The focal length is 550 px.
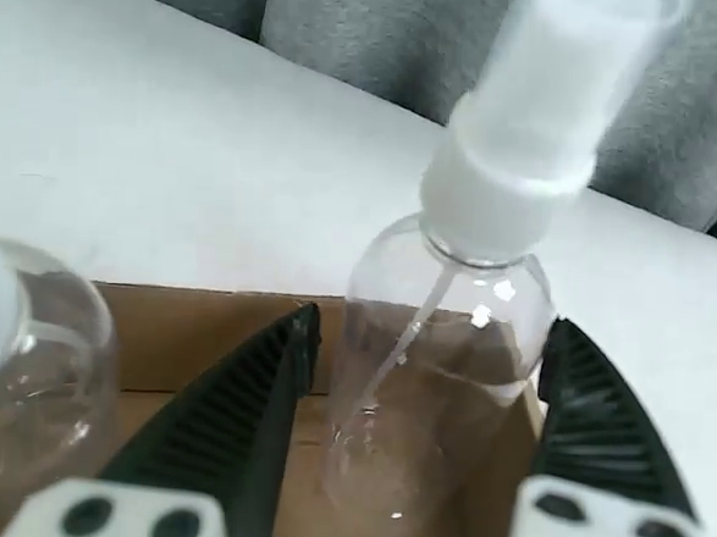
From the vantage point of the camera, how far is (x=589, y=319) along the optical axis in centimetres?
25.2

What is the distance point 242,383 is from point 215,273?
12.3cm

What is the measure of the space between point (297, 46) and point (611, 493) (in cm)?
29.1

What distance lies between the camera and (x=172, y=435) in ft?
0.302

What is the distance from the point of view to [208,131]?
281 millimetres

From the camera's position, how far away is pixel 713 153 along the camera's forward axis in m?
0.261

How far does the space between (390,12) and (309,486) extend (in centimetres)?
22.5

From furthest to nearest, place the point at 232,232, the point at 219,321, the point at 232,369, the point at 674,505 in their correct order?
the point at 232,232 → the point at 219,321 → the point at 232,369 → the point at 674,505

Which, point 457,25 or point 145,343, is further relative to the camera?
point 457,25

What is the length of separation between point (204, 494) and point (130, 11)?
0.342 m

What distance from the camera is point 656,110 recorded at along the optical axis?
255 mm

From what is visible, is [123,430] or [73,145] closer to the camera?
[123,430]

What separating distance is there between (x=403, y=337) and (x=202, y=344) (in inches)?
3.47

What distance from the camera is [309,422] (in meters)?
0.192

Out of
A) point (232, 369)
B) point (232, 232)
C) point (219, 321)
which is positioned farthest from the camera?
point (232, 232)

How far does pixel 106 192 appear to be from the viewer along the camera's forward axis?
237mm

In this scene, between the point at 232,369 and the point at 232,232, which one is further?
the point at 232,232

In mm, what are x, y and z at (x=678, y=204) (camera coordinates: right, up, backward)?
(171, 34, -295)

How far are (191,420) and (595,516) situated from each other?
65 millimetres

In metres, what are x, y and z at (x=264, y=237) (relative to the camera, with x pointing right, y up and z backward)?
(-0.041, 0.014, -0.242)

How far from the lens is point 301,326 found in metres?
0.126

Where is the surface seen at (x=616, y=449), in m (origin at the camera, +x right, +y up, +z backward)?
(0.041, -0.029, -0.088)

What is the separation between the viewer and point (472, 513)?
17.1cm
